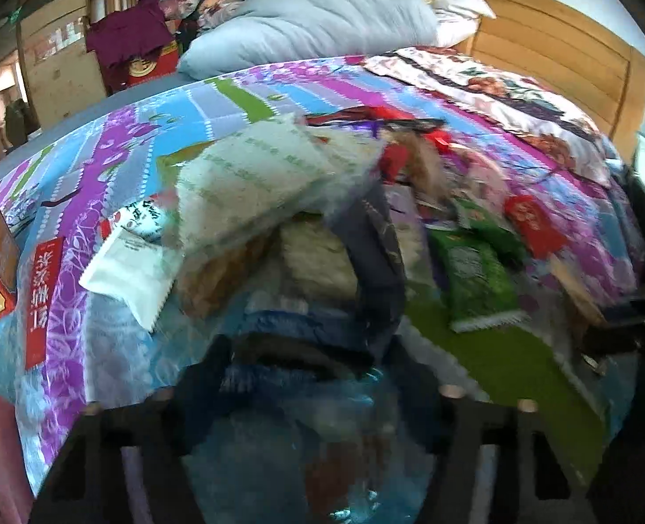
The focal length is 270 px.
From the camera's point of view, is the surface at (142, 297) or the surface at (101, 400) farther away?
The surface at (142, 297)
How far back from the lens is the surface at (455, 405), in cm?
~6.7 cm
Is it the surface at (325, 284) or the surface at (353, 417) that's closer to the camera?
The surface at (353, 417)
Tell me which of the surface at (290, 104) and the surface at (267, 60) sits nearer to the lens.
The surface at (290, 104)
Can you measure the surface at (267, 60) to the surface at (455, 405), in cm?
~84.9 cm
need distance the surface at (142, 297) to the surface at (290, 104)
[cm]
~37.4 cm
